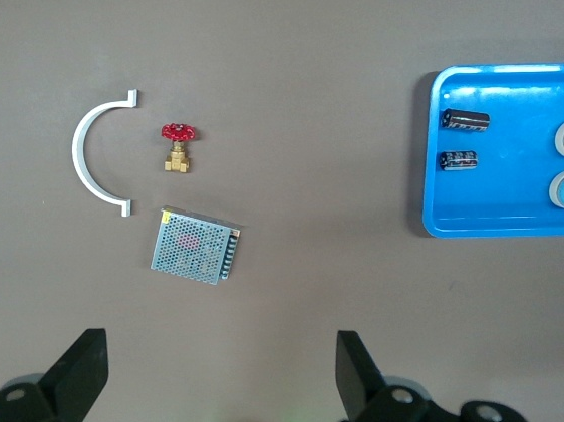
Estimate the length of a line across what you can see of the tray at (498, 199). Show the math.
Real size ≈ 26.2 cm
Edges: (493, 65), (493, 236)
Size in the image = 236 - 65 = 171 px
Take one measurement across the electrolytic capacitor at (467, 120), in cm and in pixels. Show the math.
Real size ≈ 6.8 cm
Edges: (442, 117), (488, 123)
Size in the image = √((488 - 442)² + (123 - 117)²) = 46 px
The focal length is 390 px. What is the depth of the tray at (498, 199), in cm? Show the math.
Distance from the camera = focal length × real size / size in the image = 390 × 26.2 / 171 = 59.8 cm
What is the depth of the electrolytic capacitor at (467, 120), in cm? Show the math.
Distance from the camera = focal length × real size / size in the image = 390 × 6.8 / 46 = 57.7 cm
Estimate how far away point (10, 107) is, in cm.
61.4
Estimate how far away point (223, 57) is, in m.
0.599
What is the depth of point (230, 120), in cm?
61.7
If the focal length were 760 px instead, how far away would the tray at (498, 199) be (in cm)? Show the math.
Distance from the camera = focal length × real size / size in the image = 760 × 26.2 / 171 = 116.4 cm
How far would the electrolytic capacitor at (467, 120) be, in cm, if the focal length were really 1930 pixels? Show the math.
Distance from the camera = focal length × real size / size in the image = 1930 × 6.8 / 46 = 285.3 cm
